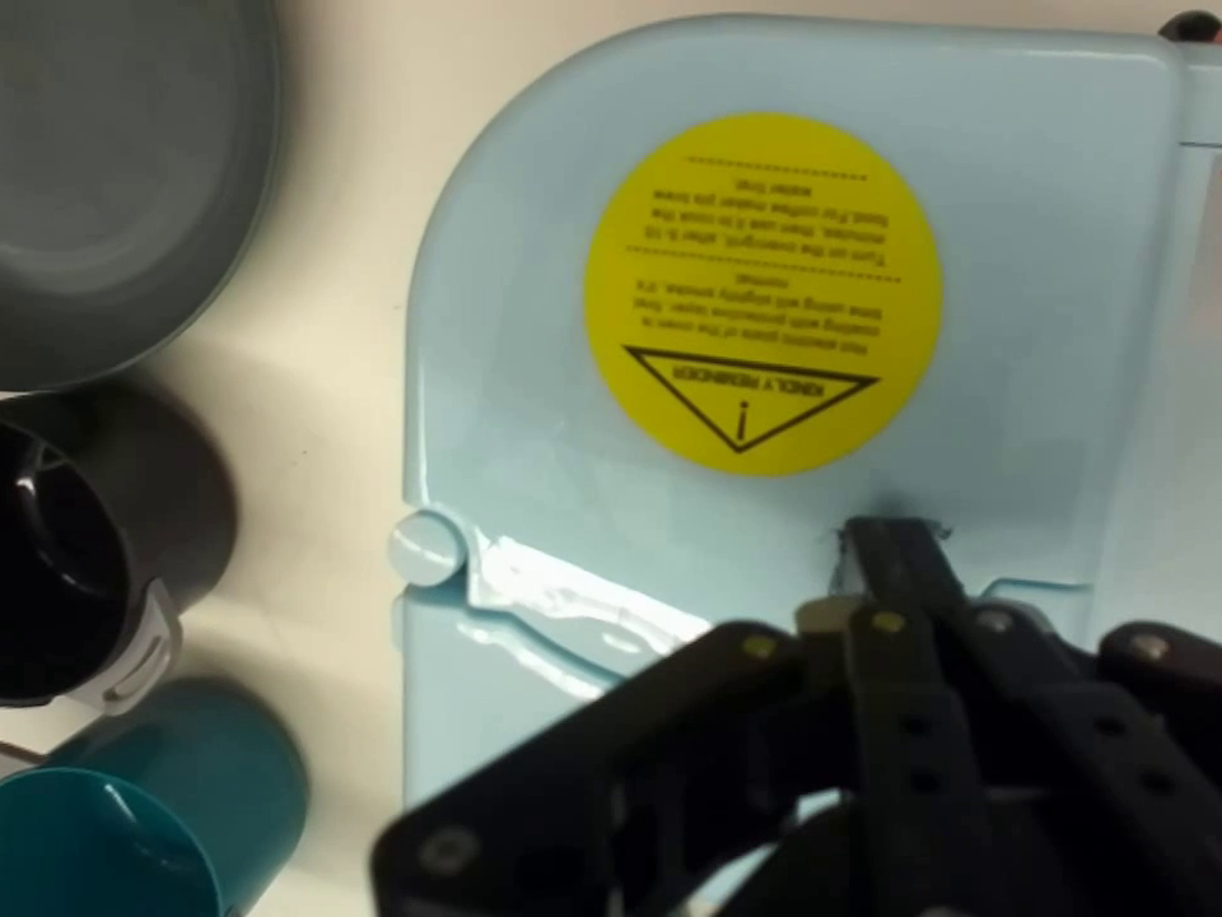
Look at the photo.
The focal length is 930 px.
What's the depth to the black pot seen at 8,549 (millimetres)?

409 mm

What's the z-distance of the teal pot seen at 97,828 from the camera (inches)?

17.2 in

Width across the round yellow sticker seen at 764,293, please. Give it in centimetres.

6.6 cm

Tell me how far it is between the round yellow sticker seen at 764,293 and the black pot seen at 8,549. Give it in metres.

0.402 m

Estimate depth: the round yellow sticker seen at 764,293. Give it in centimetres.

17.1 cm

